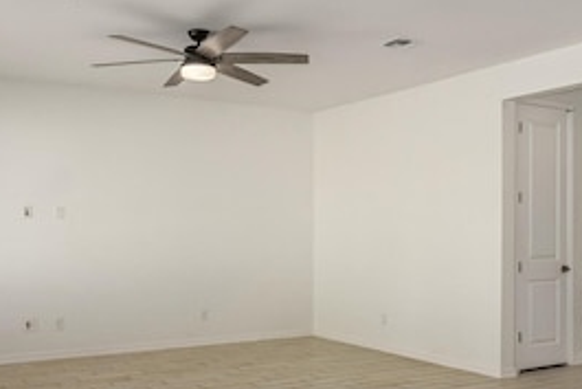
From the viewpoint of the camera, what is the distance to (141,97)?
7.02m

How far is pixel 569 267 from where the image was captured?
6508mm

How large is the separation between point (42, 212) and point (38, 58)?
5.07 ft

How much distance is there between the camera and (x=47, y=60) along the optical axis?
18.5ft

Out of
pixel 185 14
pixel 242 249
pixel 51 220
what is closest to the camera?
pixel 185 14

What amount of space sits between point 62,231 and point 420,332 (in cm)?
353

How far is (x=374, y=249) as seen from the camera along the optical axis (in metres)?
7.24

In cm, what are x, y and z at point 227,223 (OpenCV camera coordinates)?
(-71, 32, 756)

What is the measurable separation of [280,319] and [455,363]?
7.51 ft

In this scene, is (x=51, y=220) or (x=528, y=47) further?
(x=51, y=220)

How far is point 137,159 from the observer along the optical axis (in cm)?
698

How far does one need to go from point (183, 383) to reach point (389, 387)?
64.2 inches

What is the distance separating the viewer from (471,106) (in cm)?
619

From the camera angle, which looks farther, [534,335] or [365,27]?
[534,335]

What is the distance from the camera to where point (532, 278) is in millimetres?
6197

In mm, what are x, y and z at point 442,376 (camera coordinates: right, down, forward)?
(1244, 1522, 5826)

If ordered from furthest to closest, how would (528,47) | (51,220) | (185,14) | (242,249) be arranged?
(242,249), (51,220), (528,47), (185,14)

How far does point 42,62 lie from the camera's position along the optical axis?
5.73 m

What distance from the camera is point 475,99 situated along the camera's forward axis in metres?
6.15

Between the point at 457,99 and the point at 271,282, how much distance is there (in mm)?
2894

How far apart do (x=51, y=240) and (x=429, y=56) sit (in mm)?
3756

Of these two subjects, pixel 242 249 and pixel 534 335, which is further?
pixel 242 249

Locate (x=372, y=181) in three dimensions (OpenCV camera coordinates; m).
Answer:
(0.82, -0.12, 7.29)
